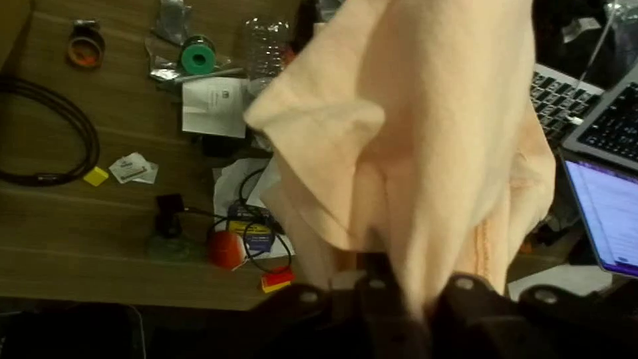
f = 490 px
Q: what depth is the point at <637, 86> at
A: Roughly 75.5 centimetres
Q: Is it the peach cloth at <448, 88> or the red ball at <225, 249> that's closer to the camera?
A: The peach cloth
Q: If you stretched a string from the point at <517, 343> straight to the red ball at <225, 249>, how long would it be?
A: Roughly 90.9 centimetres
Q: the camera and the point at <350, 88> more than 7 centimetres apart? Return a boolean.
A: True
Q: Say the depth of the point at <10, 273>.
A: Roughly 98.0 centimetres
